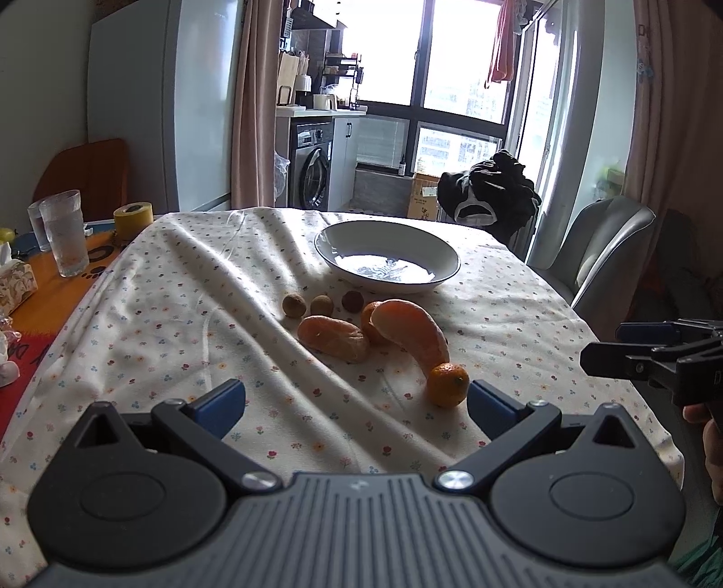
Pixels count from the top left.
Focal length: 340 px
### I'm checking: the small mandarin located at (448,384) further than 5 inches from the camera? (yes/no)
yes

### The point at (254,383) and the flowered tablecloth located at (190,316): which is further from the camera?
the flowered tablecloth located at (190,316)

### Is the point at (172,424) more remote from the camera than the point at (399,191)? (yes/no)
no

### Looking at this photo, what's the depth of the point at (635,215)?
33.8 inches

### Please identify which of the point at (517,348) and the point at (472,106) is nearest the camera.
the point at (517,348)

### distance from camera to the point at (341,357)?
12.8 inches

